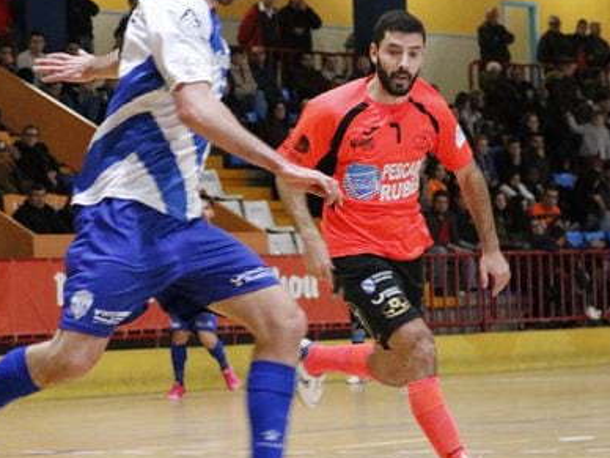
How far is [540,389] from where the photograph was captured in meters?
18.8

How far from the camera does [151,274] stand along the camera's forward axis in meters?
6.60

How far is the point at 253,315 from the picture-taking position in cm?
665

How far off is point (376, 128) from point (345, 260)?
0.61 metres

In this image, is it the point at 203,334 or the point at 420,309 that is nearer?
the point at 420,309

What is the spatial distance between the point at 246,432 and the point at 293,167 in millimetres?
7138

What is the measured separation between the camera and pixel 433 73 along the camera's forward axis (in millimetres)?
37036

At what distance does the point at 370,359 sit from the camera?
9.01m

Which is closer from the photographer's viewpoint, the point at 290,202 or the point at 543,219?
the point at 290,202

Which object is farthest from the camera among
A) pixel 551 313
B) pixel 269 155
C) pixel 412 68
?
pixel 551 313

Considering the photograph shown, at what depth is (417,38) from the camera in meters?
8.53

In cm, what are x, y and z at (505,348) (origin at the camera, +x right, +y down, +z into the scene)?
(249, 148, 2451)

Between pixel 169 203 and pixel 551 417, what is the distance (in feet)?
26.3

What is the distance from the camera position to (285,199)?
28.5ft

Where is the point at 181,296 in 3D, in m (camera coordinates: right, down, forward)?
(-0.42, 0.23, 6.76)

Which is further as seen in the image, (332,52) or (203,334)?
(332,52)

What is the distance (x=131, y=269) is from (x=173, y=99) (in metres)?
0.58

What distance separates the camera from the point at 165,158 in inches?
263

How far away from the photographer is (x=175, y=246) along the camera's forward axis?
6.61 metres

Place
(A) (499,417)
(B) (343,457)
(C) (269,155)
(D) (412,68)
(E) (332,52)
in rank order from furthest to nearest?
(E) (332,52) → (A) (499,417) → (B) (343,457) → (D) (412,68) → (C) (269,155)

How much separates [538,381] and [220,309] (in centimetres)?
1420

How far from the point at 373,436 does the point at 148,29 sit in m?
6.35

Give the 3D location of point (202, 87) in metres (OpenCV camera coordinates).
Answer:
(-0.34, -0.46, 6.46)
